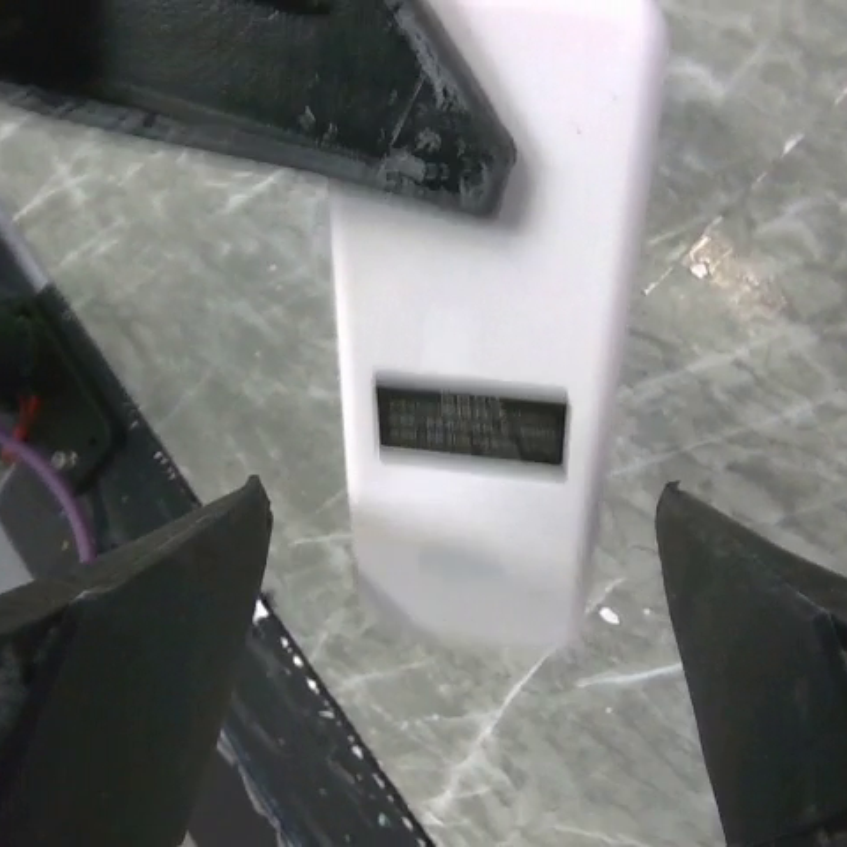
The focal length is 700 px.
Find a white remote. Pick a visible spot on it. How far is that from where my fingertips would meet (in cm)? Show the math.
Where the fingertips would meet: at (459, 506), depth ~ 14.9 cm
White remote: at (480, 327), depth ~ 12.1 cm
Ahead = object depth - fingertip depth = 12.1 - 14.9 = -2.8 cm
Right of the fingertips ~ 0.5 cm
Down from the fingertips ~ -3.5 cm
Total distance = sqrt(ahead**2 + right**2 + down**2) = sqrt((-2.8)**2 + 0.5**2 + (-3.5)**2) = 4.5 cm
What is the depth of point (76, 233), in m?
0.413
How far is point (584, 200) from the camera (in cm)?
10.8
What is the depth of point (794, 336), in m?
0.257
